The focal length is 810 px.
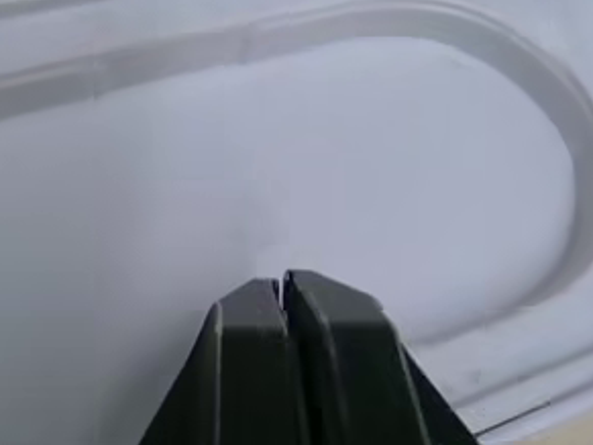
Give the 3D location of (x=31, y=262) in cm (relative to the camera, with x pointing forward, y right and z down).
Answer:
(10.7, -3.6, 0.5)

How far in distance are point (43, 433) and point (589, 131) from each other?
98 millimetres

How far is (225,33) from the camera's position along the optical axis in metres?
0.128

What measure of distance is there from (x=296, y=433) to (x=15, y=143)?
0.234 ft

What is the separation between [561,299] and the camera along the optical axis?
120 mm

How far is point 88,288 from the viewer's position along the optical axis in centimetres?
10.7

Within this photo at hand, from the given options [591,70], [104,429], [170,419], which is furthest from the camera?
[591,70]

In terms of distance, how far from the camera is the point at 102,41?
0.122m

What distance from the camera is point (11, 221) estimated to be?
109mm

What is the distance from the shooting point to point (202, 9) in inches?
5.07

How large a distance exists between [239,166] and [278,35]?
0.024 meters

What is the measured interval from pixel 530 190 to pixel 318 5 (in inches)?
1.79

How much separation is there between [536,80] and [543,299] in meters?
0.040

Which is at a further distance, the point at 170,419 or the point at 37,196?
the point at 37,196

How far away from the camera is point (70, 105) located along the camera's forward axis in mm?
119

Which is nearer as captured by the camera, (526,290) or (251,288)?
(251,288)

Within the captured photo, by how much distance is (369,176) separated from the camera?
126mm

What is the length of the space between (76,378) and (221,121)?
0.046 meters

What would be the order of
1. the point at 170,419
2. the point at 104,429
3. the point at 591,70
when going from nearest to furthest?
the point at 170,419, the point at 104,429, the point at 591,70

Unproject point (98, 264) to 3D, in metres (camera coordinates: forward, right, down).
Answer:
(0.109, -0.027, 0.006)

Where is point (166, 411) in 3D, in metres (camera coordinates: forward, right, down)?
(0.068, -0.011, 0.016)

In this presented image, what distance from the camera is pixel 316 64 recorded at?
0.434ft
